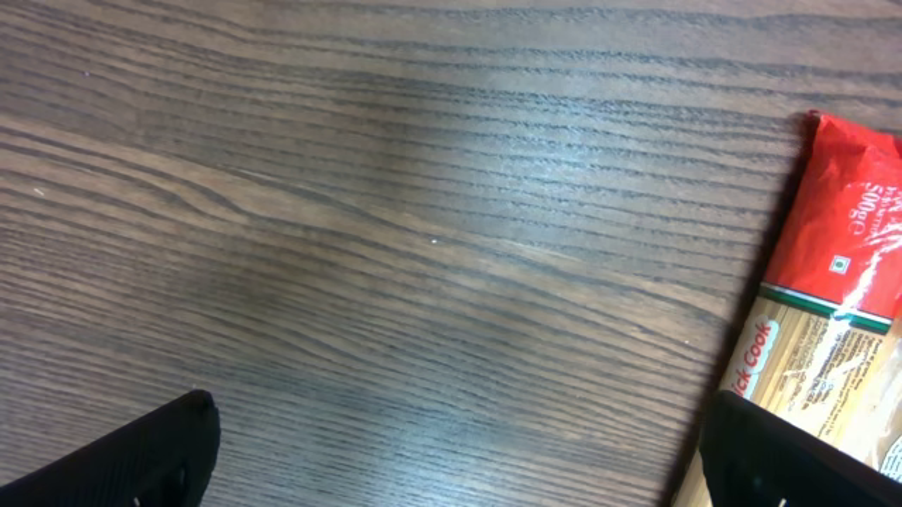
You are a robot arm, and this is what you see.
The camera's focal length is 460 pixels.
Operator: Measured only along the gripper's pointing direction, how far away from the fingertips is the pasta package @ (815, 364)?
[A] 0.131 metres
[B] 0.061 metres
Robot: [B] 0.061 metres
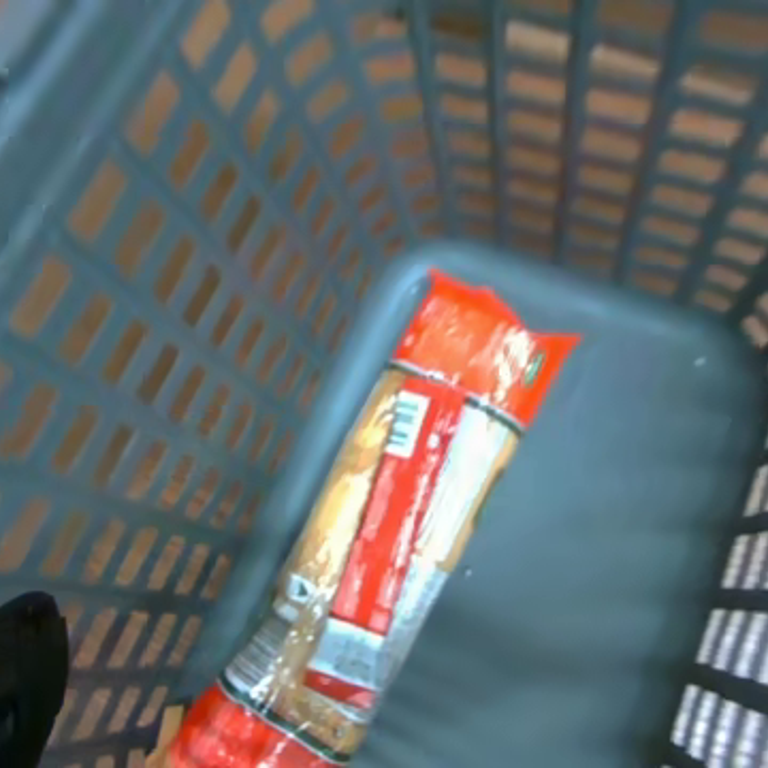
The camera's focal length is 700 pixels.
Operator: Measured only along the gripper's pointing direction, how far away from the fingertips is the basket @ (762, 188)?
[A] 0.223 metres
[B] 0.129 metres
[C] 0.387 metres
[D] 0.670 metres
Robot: [A] 0.223 metres
